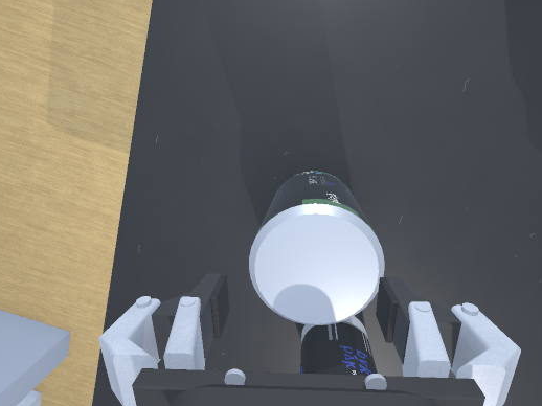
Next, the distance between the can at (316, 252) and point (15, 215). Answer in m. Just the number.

1.682

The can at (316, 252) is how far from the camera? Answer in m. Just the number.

0.151

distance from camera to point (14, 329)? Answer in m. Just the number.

1.447

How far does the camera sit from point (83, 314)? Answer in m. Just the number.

1.475

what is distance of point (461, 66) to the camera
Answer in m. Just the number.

0.213

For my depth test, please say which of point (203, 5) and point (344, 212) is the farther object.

point (203, 5)

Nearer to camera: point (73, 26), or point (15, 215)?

point (73, 26)

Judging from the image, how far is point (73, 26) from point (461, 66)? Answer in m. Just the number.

1.355

